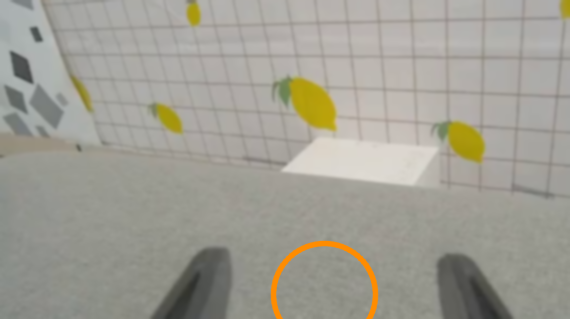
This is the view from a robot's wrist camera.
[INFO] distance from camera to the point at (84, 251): 11.7 inches
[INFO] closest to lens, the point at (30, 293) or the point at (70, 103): the point at (30, 293)
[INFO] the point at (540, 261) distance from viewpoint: 8.9 inches
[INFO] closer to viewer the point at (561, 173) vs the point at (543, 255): the point at (543, 255)
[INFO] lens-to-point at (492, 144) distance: 31.0 inches
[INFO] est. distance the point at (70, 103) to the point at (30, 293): 42.0 inches
